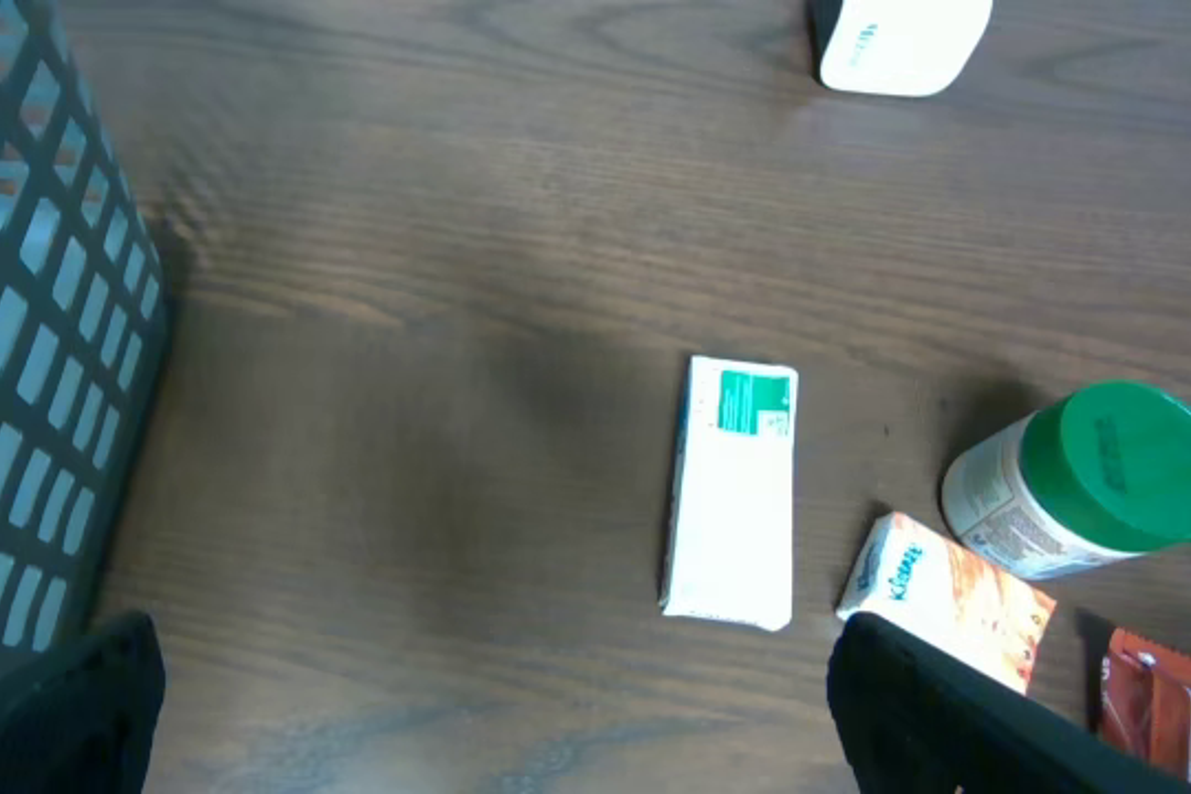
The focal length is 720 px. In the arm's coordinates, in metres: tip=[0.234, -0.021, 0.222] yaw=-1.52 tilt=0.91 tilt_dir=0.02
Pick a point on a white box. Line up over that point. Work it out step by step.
White box: at (726, 583)
Where the gripper would land: (465, 716)
Error right in the picture ≈ 0.110 m
Error up in the picture ≈ 0.052 m
Picture right, in the arm's axes = (cos(yaw), sin(yaw)) = (cos(-1.52), sin(-1.52)) = (0.051, -0.999)
Picture up, in the arm's axes = (-sin(yaw), cos(yaw)) = (0.999, 0.051)
Move = error right * picture right + error up * picture up = 0.110 * (0.051, -0.999) + 0.052 * (0.999, 0.051) = (0.058, -0.107) m
Goal = tip + move = (0.234, -0.021) + (0.058, -0.107) = (0.292, -0.128) m
Distance to move = sqrt(0.058^2 + (-0.107)^2) = 0.122 m
Lined up before the move (within 0.02 m)? 0.122 >= 0.02, so no
